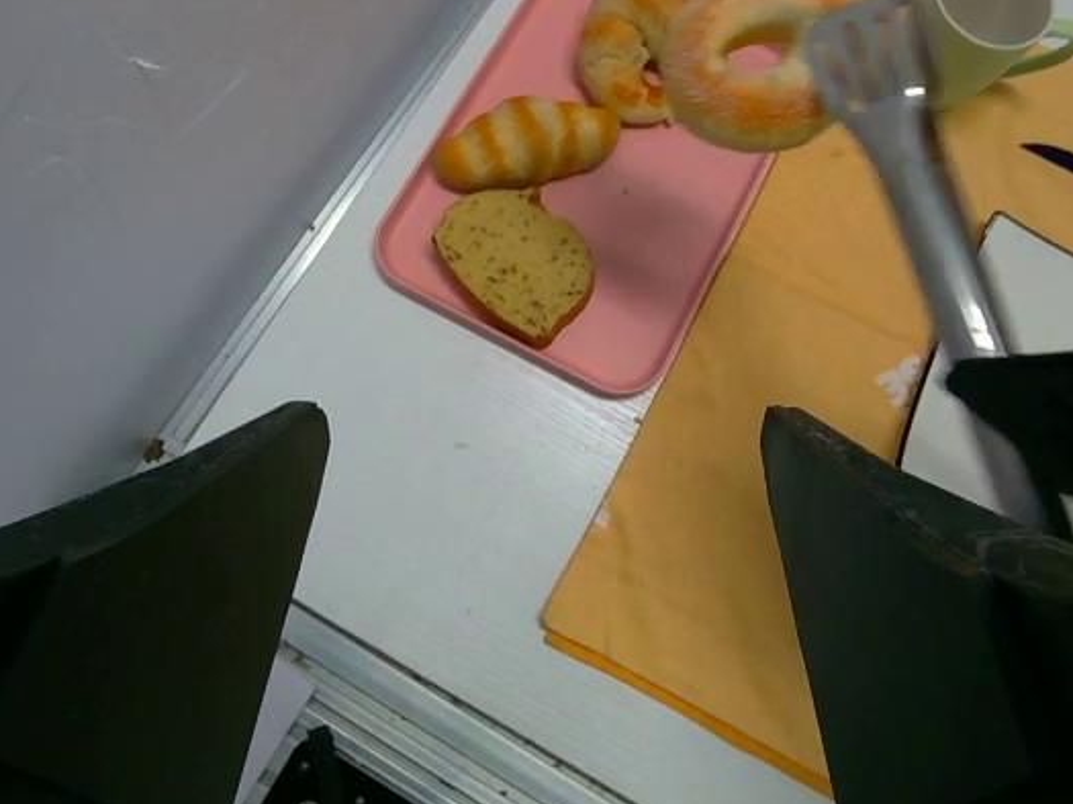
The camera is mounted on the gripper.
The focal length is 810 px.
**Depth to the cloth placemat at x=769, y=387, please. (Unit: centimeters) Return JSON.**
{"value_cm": 54.8}

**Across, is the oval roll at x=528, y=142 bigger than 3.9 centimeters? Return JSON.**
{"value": true}

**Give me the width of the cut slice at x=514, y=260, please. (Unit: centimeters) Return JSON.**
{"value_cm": 11.2}

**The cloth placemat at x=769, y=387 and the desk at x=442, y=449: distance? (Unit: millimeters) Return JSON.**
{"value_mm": 224}

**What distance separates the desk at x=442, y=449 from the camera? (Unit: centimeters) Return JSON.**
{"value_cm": 53.0}

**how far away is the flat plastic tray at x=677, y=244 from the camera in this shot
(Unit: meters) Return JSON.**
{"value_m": 0.573}

